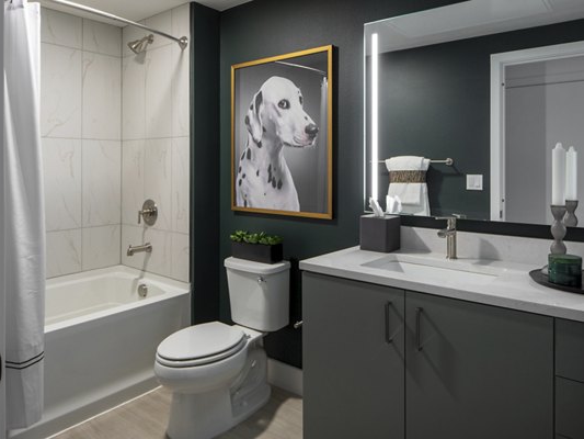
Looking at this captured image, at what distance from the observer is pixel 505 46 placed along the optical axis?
6.22 feet

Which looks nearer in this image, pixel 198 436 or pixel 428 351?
pixel 428 351

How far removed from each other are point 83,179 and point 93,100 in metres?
0.59

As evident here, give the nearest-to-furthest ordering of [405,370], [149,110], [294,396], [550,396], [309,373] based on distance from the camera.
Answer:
1. [550,396]
2. [405,370]
3. [309,373]
4. [294,396]
5. [149,110]

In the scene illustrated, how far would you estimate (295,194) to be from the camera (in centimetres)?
263

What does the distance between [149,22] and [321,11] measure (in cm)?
136

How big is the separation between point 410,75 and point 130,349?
2178mm

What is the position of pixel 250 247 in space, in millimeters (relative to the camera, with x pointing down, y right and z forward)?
(165, -246, 2597)

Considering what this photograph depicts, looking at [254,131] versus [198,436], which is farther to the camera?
[254,131]

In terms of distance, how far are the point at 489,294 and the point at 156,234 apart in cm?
233

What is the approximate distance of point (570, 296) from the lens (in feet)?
4.63

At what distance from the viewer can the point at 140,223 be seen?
3.26m

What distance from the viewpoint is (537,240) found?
1.87 m

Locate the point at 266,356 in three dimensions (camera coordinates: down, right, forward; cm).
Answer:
(85, -16, 273)

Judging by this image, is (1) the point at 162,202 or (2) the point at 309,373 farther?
(1) the point at 162,202

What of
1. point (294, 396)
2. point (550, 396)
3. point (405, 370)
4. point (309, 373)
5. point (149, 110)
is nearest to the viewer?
point (550, 396)

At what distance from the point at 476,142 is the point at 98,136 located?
2.61 meters

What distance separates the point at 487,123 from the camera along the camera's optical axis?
1.95 m

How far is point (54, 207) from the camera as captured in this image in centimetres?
305

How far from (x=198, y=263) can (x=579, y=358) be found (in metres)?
2.16

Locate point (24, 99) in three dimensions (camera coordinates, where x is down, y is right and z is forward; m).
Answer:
(-0.45, -1.00, 1.62)

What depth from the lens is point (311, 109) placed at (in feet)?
8.26

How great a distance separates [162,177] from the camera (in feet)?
10.0
